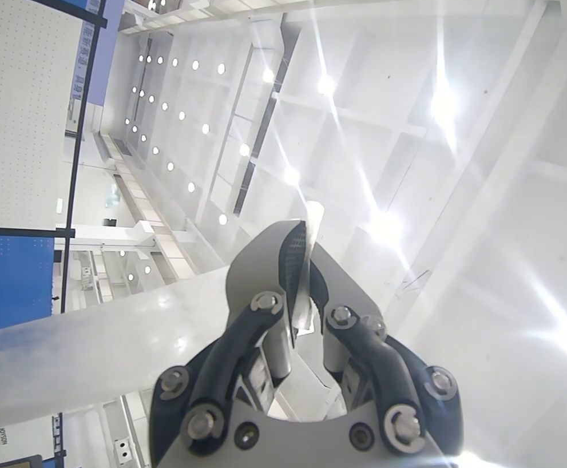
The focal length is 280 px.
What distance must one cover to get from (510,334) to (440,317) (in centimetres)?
125.3

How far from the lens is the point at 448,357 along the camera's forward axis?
17.258ft

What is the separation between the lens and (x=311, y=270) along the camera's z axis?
4.33 inches

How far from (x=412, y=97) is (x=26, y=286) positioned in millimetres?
6729

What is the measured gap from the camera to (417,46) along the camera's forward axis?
18.137 feet

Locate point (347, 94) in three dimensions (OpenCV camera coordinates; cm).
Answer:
(155.4, -340.1, 661.5)

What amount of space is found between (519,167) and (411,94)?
102.05 inches

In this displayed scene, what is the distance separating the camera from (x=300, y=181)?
25.039 feet

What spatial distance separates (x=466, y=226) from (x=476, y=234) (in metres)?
0.239

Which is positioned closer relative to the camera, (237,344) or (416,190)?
(237,344)

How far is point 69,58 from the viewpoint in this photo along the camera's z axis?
170.8cm

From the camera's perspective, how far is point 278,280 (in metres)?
0.097

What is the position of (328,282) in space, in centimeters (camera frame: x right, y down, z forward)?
(1.7, 1.8, 10.0)

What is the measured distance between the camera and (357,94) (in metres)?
6.436

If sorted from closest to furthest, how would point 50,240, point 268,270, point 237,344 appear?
point 237,344, point 268,270, point 50,240

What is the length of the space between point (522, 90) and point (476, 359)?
513.1cm

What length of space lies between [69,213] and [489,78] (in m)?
6.637

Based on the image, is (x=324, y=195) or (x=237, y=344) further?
(x=324, y=195)

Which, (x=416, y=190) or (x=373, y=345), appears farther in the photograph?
(x=416, y=190)

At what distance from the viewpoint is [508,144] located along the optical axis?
4.566 metres

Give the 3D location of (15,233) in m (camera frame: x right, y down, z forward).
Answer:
(-1.872, -0.007, 1.945)

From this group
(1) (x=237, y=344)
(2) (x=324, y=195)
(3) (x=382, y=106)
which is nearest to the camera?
(1) (x=237, y=344)

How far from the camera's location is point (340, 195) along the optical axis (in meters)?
6.829
